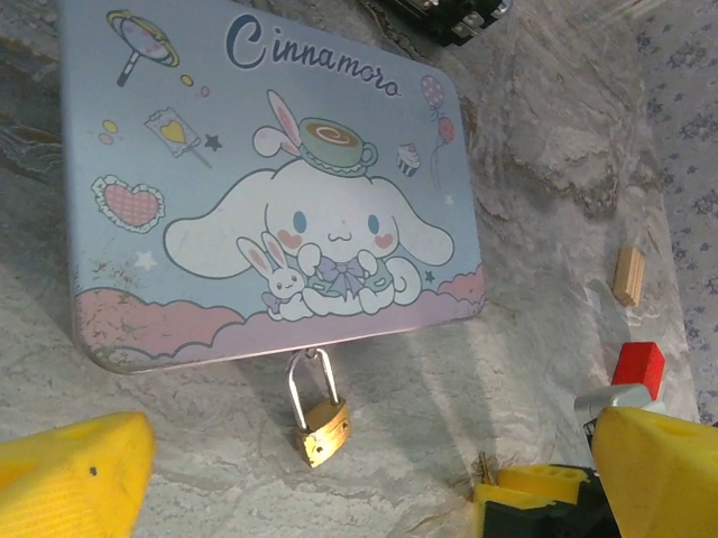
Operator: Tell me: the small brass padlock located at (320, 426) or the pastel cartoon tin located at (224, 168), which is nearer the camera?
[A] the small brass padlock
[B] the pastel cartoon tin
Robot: [B]
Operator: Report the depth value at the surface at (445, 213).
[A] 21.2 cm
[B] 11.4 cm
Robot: [A]
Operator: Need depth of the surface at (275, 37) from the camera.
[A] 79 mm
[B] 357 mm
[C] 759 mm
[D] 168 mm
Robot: [D]
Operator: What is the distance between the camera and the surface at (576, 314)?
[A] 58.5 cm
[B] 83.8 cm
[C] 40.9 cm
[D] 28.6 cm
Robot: [C]
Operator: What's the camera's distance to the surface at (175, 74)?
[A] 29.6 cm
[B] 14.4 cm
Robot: [B]
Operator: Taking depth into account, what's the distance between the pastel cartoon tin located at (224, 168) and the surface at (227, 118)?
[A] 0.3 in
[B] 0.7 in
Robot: [B]
